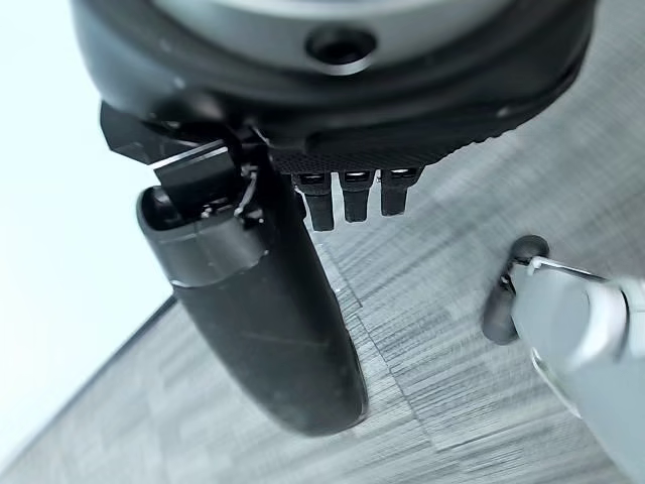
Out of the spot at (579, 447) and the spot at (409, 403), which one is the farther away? spot at (409, 403)
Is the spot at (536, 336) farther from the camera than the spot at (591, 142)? no
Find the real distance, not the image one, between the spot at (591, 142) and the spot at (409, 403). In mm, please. 547
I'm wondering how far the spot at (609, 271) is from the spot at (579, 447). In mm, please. 280
